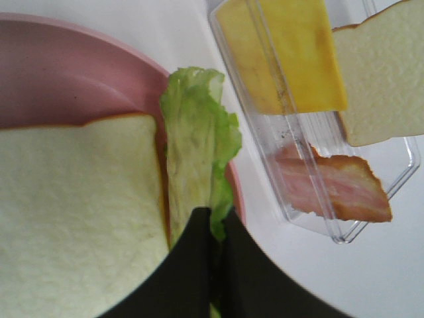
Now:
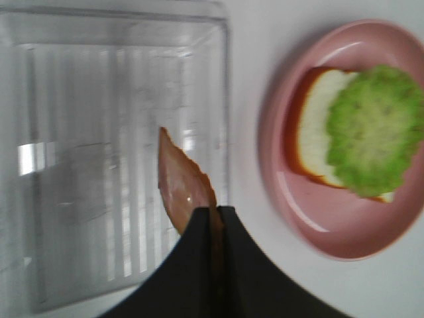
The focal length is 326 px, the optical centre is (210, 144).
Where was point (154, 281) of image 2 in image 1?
on the gripper
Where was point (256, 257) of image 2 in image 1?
on the gripper
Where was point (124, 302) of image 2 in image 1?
on the gripper
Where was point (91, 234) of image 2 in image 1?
out of view
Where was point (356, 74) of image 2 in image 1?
out of view
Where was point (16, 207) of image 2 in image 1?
out of view
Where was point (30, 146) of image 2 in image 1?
out of view
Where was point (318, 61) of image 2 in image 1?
out of view
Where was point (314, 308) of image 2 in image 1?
on the gripper
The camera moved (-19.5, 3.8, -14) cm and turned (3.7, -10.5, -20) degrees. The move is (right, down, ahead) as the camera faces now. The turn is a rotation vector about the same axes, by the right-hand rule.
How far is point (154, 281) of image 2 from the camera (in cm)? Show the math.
Match in image 1: it moves with the camera, so can't triangulate
Estimated depth ≈ 7.3 cm
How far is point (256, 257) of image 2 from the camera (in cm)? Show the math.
Match in image 1: it moves with the camera, so can't triangulate
Estimated depth ≈ 8.3 cm
